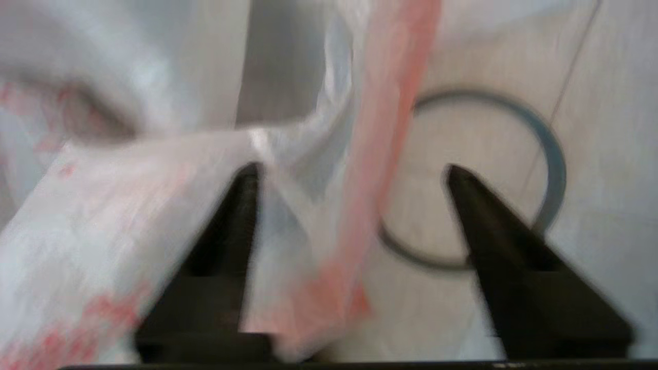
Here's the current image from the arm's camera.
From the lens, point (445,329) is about 513 mm away.
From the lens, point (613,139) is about 386 mm away.
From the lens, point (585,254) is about 435 mm away.
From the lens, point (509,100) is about 393 mm away.
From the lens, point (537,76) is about 380 mm away.
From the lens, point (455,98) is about 405 mm away.
